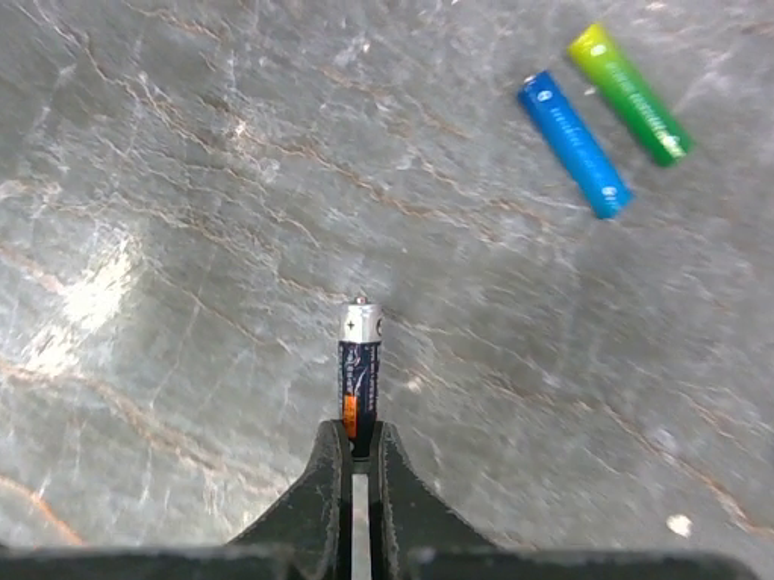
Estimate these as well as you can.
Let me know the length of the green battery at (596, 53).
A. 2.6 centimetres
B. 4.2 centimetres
B.

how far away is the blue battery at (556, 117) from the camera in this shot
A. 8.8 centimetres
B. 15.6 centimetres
B.

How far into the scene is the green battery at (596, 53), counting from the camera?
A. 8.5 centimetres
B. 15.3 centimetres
B.

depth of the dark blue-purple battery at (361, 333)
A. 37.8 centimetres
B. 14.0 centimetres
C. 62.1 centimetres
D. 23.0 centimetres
B.

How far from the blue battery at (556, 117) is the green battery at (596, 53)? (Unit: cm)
1.9 centimetres

